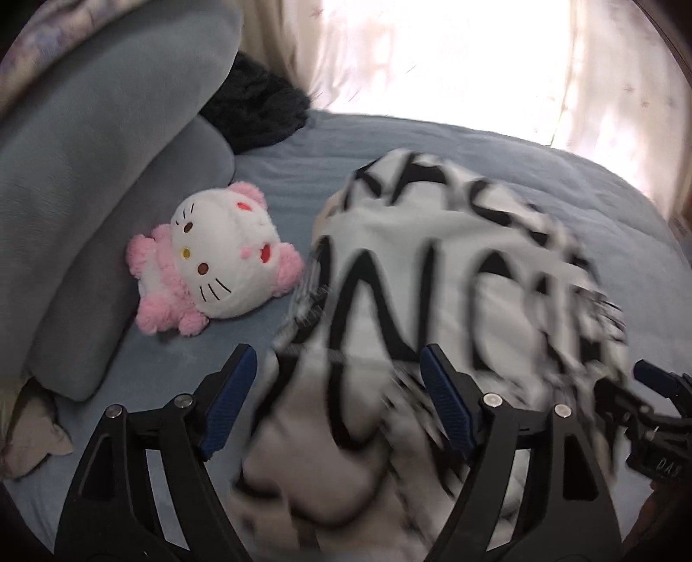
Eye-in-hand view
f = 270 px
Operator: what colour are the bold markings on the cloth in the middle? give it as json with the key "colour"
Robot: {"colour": "black"}
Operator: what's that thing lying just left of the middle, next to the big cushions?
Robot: it's a plush toy that looks like a white cat in a fluffy pink outfit.
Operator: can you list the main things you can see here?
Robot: i can see a plush toy, some grey-blue cushions, a patterned black and white cloth, a dark fluffy item, a bed, curtains and parts of the gripper.
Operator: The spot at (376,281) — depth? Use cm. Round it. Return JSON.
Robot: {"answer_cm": 15}
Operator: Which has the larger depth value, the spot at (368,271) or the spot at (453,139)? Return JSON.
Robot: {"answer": "spot at (453,139)"}
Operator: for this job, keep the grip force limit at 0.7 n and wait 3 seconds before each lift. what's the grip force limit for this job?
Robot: the grip force limit is 0.7 n.
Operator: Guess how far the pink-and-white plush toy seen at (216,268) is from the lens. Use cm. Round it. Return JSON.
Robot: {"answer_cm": 27}
